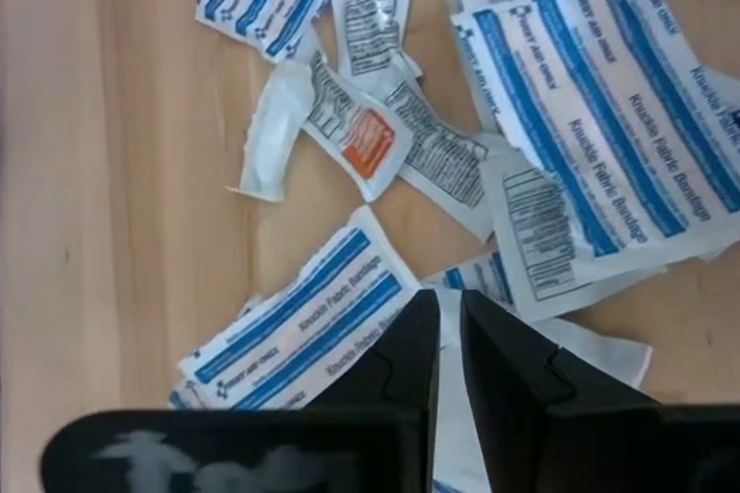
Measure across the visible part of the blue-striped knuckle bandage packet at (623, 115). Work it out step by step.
Actual span ≈ 5.2 cm
Edges: (532, 161), (705, 75)
Span in pixels = √((705 − 532)² + (161 − 75)²) = 193 px
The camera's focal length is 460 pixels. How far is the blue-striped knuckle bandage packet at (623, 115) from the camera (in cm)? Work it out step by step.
Depth = focal length × actual span / span in pixels = 460 × 5.2 / 193 = 12.4 cm
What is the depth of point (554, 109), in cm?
12.6
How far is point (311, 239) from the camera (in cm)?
16.4
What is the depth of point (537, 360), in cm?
7.2
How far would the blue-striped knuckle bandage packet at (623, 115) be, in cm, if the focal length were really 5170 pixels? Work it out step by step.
Depth = focal length × actual span / span in pixels = 5170 × 5.2 / 193 = 139.3 cm
